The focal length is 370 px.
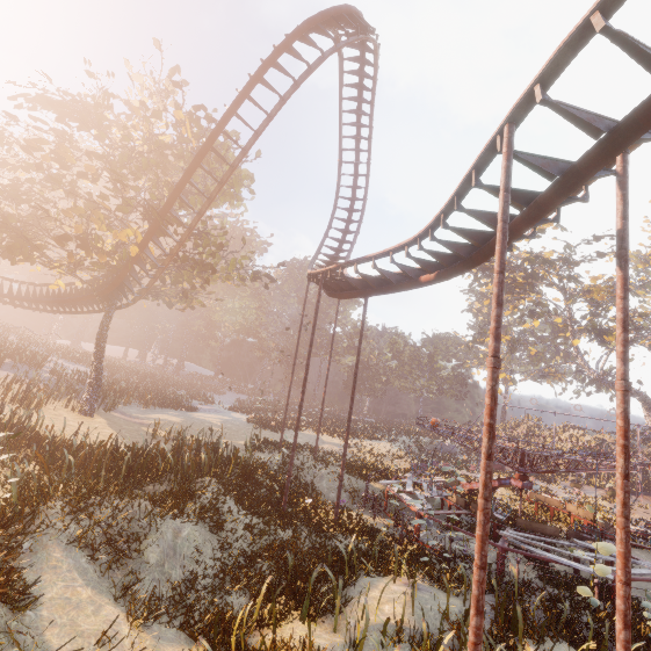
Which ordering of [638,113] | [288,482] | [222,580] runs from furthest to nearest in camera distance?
[288,482] → [222,580] → [638,113]

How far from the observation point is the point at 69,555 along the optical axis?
8071mm

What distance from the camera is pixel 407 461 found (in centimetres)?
2894

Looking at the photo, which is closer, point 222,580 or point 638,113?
point 638,113

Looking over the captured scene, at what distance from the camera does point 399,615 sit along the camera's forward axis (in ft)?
30.7

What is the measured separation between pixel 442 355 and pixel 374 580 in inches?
2643

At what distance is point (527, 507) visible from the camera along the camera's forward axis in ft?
68.9

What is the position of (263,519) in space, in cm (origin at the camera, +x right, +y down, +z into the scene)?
(-194, 610, 1205)

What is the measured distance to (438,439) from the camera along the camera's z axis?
146 ft

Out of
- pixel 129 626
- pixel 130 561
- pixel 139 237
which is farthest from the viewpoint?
pixel 139 237

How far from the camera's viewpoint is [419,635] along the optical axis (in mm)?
8764

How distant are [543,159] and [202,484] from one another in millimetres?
12921

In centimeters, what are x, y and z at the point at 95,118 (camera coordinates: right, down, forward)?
(-1209, -1091, 1914)

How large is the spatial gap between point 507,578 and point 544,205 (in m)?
11.8

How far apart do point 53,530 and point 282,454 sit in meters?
13.5

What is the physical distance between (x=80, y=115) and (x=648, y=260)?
54.6 meters

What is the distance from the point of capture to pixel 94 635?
6585mm

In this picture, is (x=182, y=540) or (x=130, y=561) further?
(x=182, y=540)

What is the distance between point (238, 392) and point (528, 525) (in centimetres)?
6502

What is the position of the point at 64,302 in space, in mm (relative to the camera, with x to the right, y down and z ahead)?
(-18062, -1670, 25746)

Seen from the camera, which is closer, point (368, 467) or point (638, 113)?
point (638, 113)

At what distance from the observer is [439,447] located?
42967mm

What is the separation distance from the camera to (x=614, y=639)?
9.68 meters
